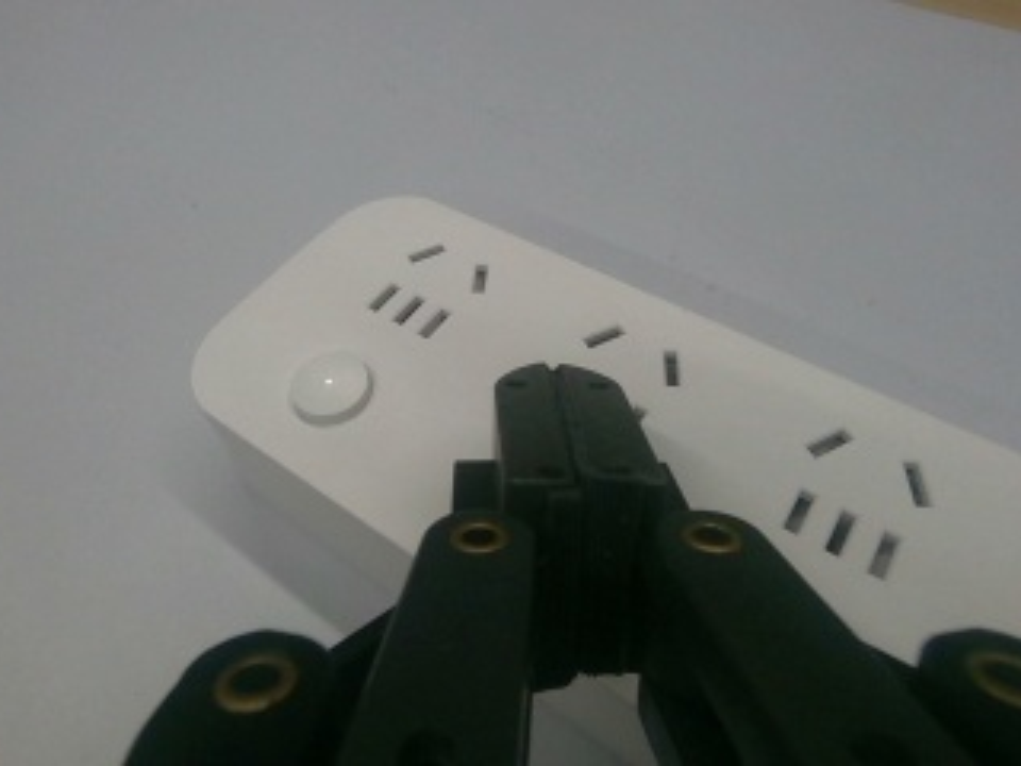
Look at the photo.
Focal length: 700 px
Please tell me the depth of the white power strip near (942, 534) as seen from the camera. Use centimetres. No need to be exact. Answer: 10 centimetres.
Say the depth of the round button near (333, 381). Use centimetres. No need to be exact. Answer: 13 centimetres.
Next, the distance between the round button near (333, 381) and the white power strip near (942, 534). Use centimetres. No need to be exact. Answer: 10 centimetres.
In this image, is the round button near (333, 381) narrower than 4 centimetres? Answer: Yes.
